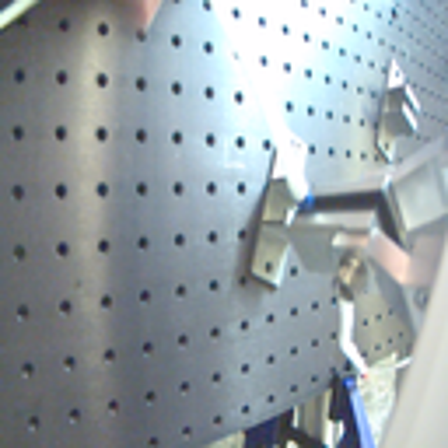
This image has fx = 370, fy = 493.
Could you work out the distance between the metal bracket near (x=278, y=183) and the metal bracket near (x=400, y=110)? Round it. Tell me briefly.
Around 17cm.
